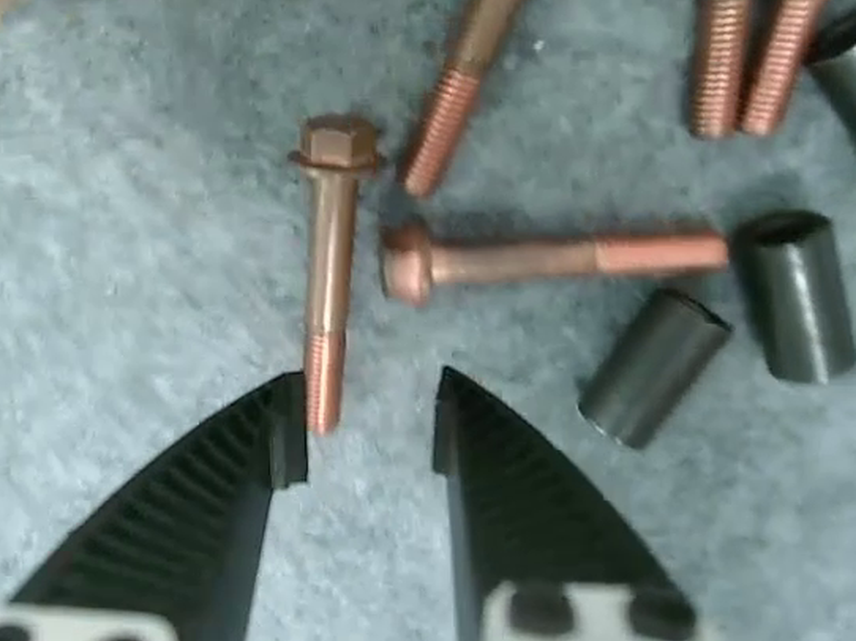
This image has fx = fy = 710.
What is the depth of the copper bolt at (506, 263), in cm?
15.5
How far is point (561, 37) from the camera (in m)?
0.148
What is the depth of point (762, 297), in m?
0.154
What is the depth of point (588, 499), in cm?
9.7
